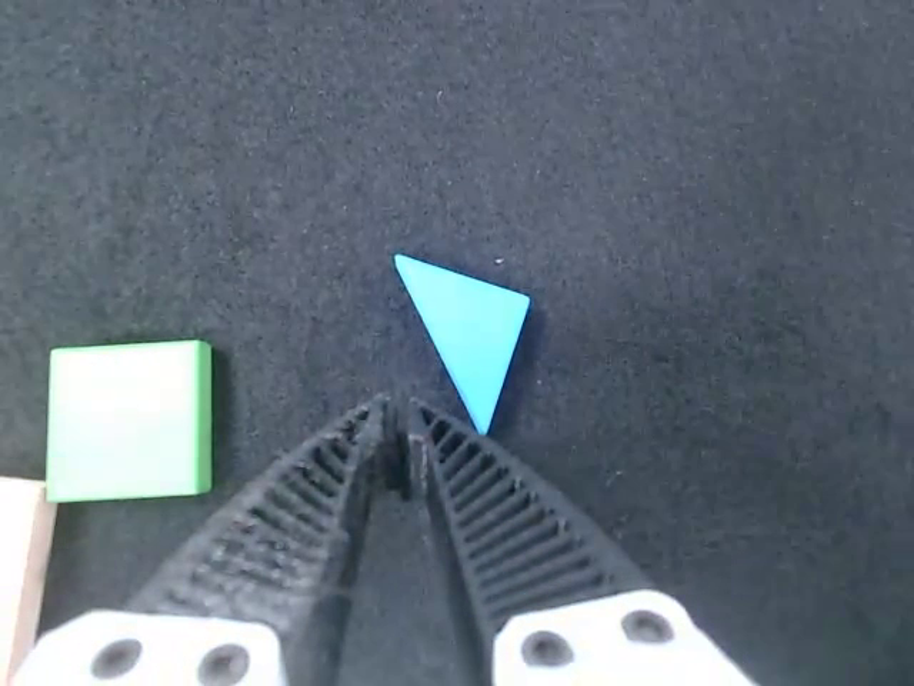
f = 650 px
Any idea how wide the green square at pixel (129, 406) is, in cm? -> I'd estimate 3.7 centimeters.
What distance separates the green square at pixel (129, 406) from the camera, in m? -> Roughly 0.152 meters from the viewpoint.
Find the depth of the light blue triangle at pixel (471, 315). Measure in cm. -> Approximately 15.3 centimeters.
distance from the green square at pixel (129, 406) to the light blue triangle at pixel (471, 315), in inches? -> They're about 3.3 inches apart.
